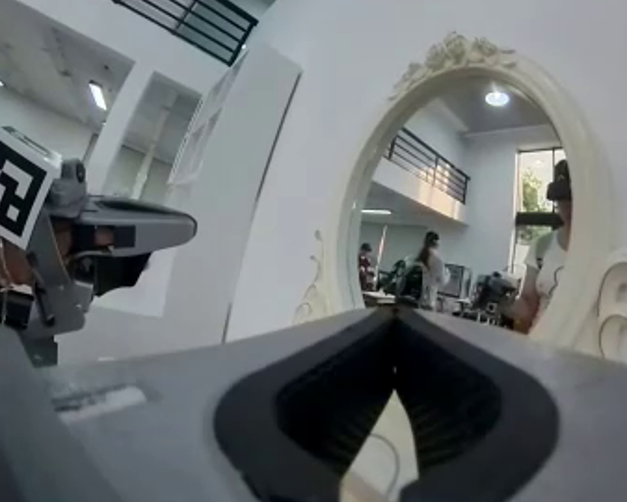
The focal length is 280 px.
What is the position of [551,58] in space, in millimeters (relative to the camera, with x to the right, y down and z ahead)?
(387, -305, 278)

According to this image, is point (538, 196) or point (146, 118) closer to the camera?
point (538, 196)

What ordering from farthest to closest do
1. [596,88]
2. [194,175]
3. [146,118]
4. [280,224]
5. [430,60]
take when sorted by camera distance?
[146,118] → [194,175] → [280,224] → [430,60] → [596,88]

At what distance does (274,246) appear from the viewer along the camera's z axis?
96.1cm

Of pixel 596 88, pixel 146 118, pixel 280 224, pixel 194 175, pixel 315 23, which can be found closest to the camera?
pixel 596 88

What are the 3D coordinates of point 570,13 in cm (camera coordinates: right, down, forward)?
(44.0, -40.2, 23.6)

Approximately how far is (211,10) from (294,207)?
3.612 meters

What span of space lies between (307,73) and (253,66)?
0.239 m

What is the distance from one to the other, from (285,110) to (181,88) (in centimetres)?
243.7

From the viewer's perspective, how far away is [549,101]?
0.276 meters

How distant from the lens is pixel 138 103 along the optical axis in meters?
2.563

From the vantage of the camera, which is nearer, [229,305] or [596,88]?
[596,88]

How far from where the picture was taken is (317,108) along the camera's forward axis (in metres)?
0.932

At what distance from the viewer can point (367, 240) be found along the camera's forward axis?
0.627 metres

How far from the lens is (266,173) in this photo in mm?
1159

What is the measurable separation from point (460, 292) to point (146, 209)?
1.455 feet

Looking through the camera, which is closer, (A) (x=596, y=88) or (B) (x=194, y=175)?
(A) (x=596, y=88)

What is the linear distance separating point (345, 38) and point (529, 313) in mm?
1114

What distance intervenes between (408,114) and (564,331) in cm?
52.8

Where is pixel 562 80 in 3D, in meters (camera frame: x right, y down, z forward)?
(0.381, -0.248, 0.265)

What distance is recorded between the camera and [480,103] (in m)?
0.412

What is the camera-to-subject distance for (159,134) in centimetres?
376.7

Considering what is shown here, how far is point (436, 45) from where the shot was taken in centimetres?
44.1
